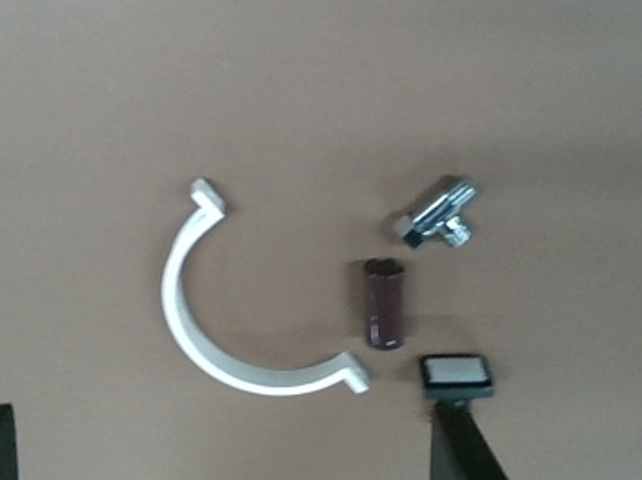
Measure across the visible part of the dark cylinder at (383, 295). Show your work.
Actual size ≈ 6.5 cm
Endpoints: (383, 258), (385, 347)
Size in pixels = sqrt((385 - 383)^2 + (347 - 258)^2) = 89 px
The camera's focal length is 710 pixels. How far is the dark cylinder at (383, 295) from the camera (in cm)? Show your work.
Depth = focal length * actual size / size in pixels = 710 * 6.5 / 89 = 51.9 cm
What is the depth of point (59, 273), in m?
0.536
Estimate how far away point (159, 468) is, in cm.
58.9
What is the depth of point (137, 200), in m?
0.514
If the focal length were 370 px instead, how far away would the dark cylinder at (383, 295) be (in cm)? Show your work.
Depth = focal length * actual size / size in pixels = 370 * 6.5 / 89 = 27.0 cm
